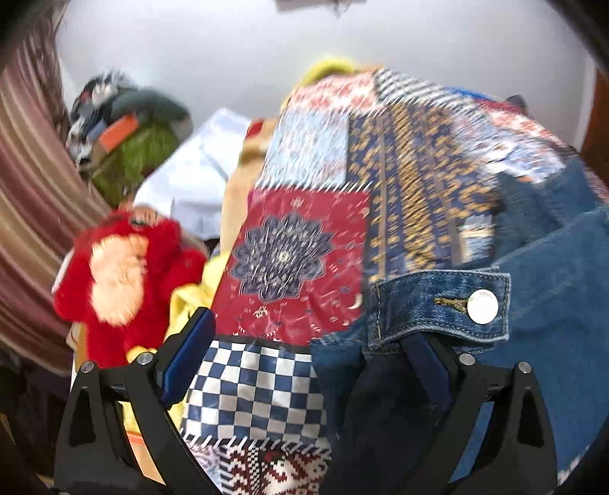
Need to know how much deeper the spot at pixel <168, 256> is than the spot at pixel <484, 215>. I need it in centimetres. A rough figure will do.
~15 centimetres
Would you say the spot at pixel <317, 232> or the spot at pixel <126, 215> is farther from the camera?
The spot at pixel <126, 215>
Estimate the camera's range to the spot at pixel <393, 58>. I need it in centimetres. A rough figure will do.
~85 centimetres
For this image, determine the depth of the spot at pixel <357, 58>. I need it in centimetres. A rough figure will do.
~88 centimetres
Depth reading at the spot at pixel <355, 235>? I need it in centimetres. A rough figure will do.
~24 centimetres
